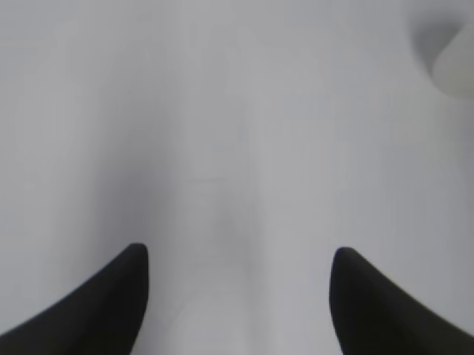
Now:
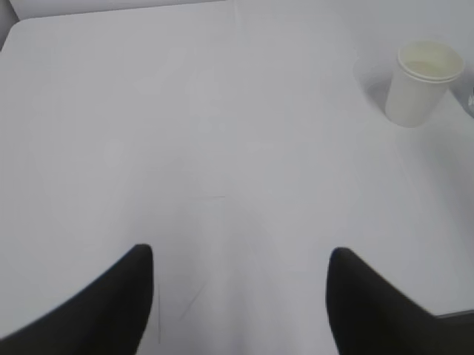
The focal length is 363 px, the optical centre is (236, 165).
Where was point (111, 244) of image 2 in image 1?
[71, 245]
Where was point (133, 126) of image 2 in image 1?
[94, 73]
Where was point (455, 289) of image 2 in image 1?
[461, 317]
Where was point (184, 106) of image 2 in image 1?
[162, 48]
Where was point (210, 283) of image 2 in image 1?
[193, 301]
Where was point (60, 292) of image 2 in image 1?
[10, 306]
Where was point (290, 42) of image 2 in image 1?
out of view
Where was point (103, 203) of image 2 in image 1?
[58, 188]
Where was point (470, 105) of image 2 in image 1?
out of view
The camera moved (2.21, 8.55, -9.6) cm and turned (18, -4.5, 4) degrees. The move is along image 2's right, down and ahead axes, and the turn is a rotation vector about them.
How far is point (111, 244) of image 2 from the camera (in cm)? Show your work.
In image 1: (71, 245)
Lens distortion: small
Without the rotation = (71, 245) rotated by (-18, 4.5, -4) degrees = (96, 385)
Parallax in y = 385 − 244 = 141 px
Pixels from centre = 385 − 165 = 220 px
Depth = (focal length × move down − pixels from centre × move ahead) ÷ parallax = (363 × 8.55 − 220 × (-9.6)) ÷ 141 = (3103.65 − (-2112)) ÷ 141 = 5215.65 ÷ 141 = 37.0 cm
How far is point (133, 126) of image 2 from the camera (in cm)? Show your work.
In image 1: (94, 73)
Lens distortion: small
Without the rotation = (94, 73) rotated by (-18, 4.5, -4) degrees = (127, 198)
Parallax in y = 198 − 126 = 72 px
Pixels from centre = 198 − 165 = 33 px
Depth = (focal length × move down − pixels from centre × move ahead) ÷ parallax = (363 × 8.55 − 33 × (-9.6)) ÷ 72 = (3103.65 − (-316.8)) ÷ 72 = 3420.45 ÷ 72 = 47.5 cm
